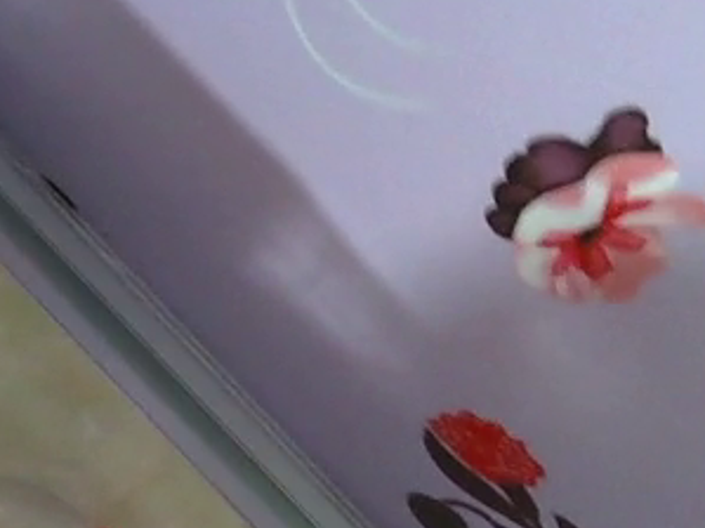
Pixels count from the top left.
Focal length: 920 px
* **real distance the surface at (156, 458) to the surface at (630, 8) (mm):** 143
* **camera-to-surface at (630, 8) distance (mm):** 160
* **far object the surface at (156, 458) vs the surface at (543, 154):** surface at (156, 458)
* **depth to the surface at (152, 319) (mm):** 249
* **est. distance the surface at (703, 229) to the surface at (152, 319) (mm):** 139
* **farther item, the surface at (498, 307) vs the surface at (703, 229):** surface at (498, 307)
